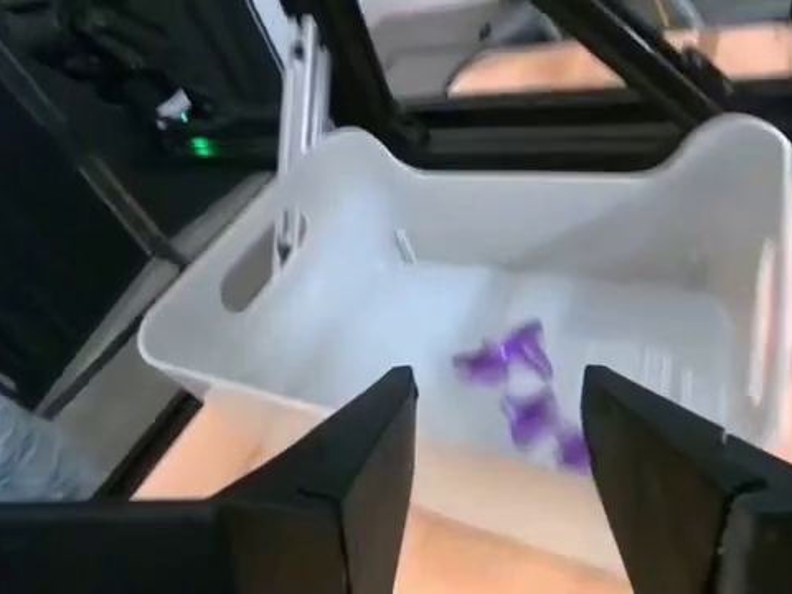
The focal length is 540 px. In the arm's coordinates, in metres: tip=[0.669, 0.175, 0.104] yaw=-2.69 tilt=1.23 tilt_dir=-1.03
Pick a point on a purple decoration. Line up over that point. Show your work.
Purple decoration: at (532, 411)
Going straight down, the gripper lands at: (541, 503)
Gap right in the picture ≈ -0.003 m
Gap up in the picture ≈ 0.059 m
Picture right, in the arm's axes = (cos(yaw), sin(yaw)) = (cos(-2.69), sin(-2.69)) = (-0.900, -0.436)
Picture up, in the arm's axes = (-sin(yaw), cos(yaw)) = (0.436, -0.900)
Move = gap right * picture right + gap up * picture up = -0.003 * (-0.900, -0.436) + 0.059 * (0.436, -0.900) = (0.028, -0.052) m
Goal = tip + move = (0.669, 0.175) + (0.028, -0.052) = (0.697, 0.123) m
Distance to move = sqrt(0.028^2 + (-0.052)^2) = 0.059 m
Already lined up (within 0.02 m)? 0.059 >= 0.02, so no
